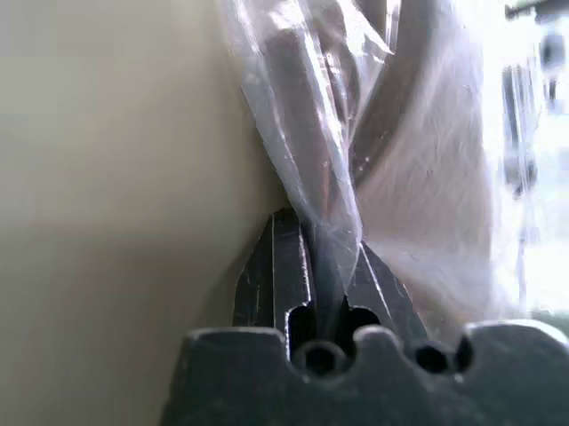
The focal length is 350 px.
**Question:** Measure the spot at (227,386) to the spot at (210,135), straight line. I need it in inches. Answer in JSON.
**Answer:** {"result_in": 2.4}

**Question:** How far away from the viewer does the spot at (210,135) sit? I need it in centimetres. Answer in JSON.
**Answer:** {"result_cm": 8.9}

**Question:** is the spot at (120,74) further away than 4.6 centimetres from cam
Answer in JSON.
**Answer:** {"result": true}

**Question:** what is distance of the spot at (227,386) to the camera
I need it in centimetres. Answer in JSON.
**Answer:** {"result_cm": 5.1}

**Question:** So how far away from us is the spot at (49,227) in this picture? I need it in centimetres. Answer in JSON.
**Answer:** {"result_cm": 6.9}

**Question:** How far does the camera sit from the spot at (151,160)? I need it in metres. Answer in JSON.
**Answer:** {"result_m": 0.081}

